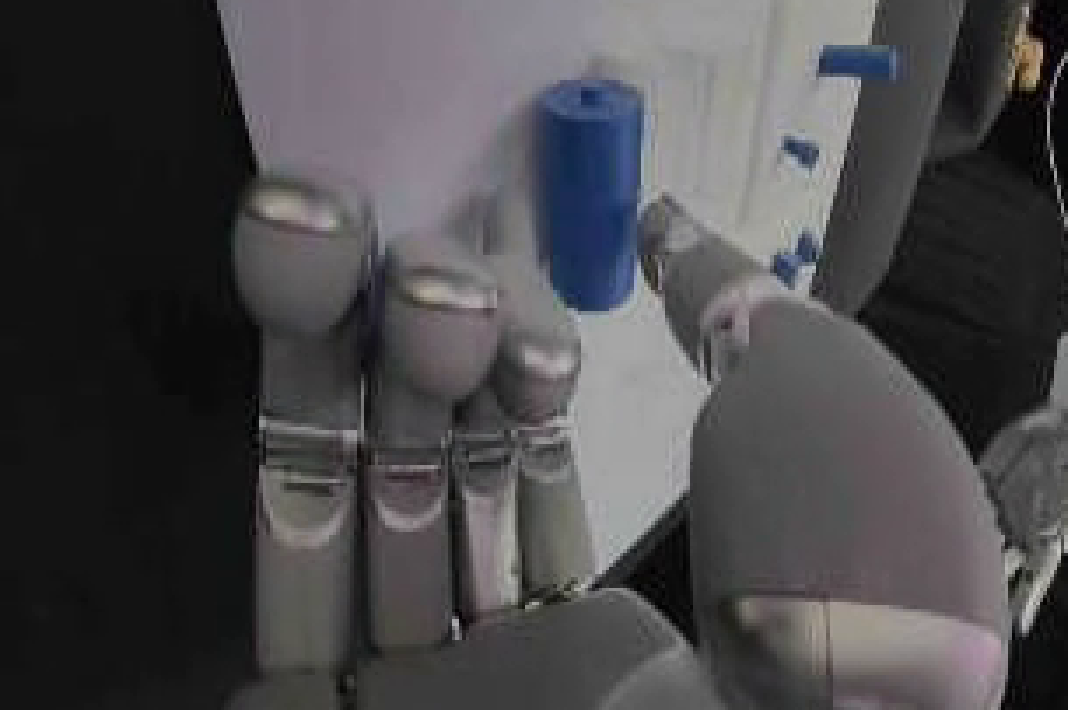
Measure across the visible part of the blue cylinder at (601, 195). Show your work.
Actual size ~ 3.0 cm
Edge pixels: (541, 195), (639, 195)
Apparent size = 639 - 541 = 98 px
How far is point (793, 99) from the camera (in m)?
0.237
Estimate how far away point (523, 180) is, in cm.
15.2
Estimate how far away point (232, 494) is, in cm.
12.5
